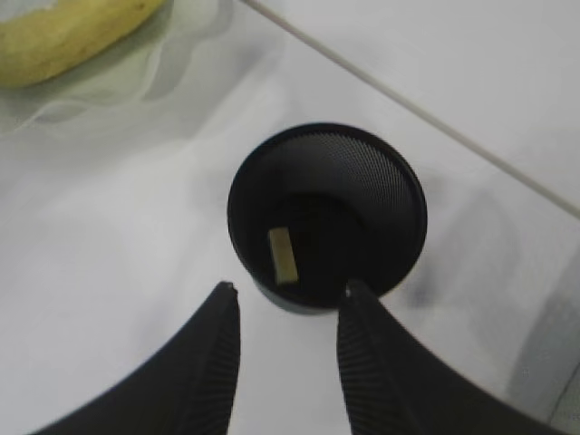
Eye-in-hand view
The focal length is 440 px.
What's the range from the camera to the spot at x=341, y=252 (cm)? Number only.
27.6
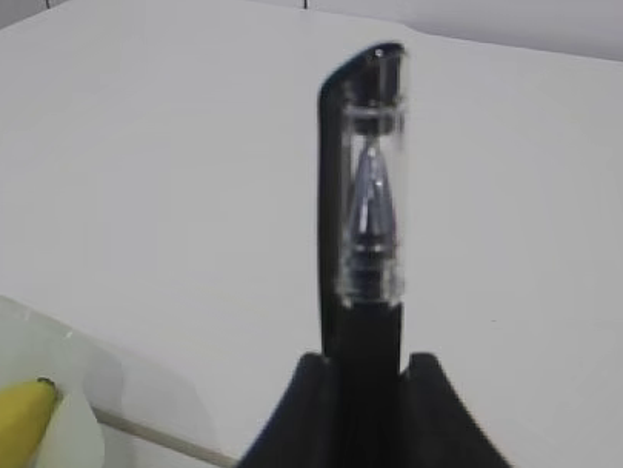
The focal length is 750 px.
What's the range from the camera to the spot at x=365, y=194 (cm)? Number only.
10.8
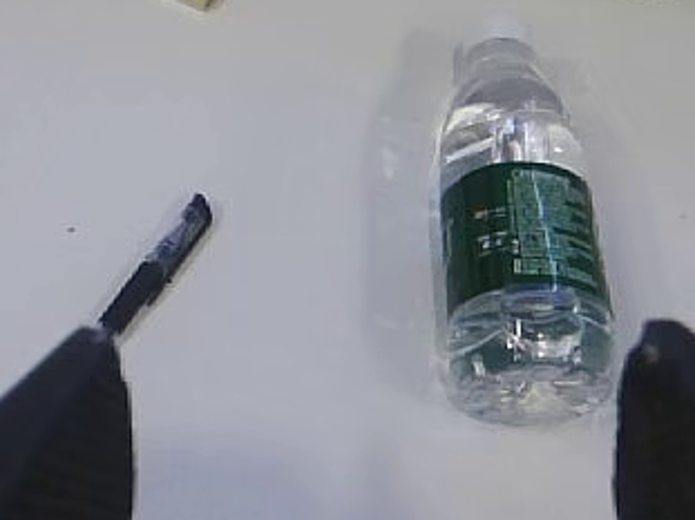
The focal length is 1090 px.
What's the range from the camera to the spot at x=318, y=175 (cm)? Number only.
47.8
